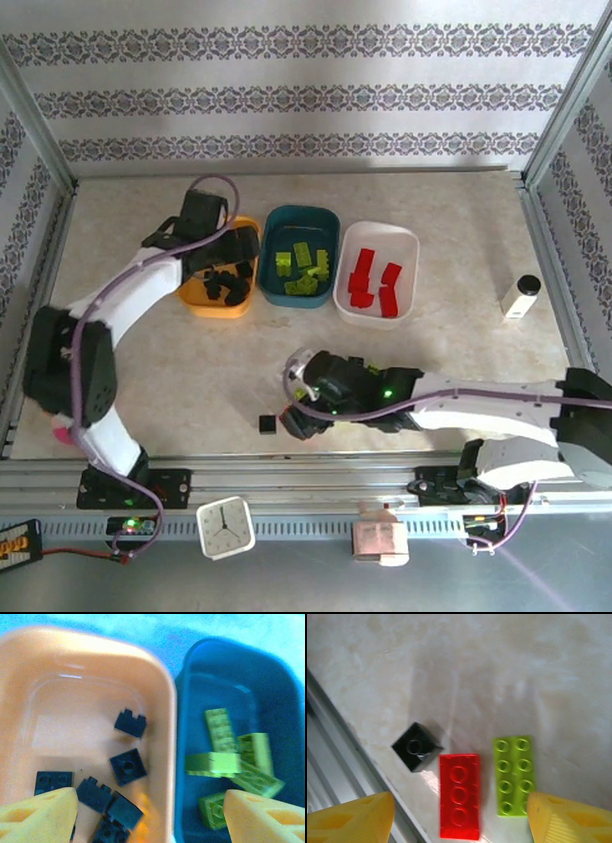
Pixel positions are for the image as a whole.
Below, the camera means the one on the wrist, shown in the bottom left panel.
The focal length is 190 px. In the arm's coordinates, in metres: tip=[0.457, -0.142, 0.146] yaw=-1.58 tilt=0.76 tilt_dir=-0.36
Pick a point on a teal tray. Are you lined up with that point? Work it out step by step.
Teal tray: at (286, 700)
Going straight down, the gripper lands at: (117, 787)
Error right in the picture ~ 0.212 m
Error up in the picture ~ 0.112 m
Picture right, in the arm's axes = (cos(yaw), sin(yaw)) = (cos(-1.58), sin(-1.58)) = (-0.009, -1.000)
Picture up, in the arm's axes = (-sin(yaw), cos(yaw)) = (1.000, -0.009)
Move = error right * picture right + error up * picture up = 0.212 * (-0.009, -1.000) + 0.112 * (1.000, -0.009) = (0.110, -0.213) m
Goal = tip + move = (0.457, -0.142) + (0.110, -0.213) = (0.567, -0.355) m
Distance to move = sqrt(0.110**2 + (-0.213)**2) = 0.240 m
Lined up (within 0.02 m)? 0.240 >= 0.02, so no
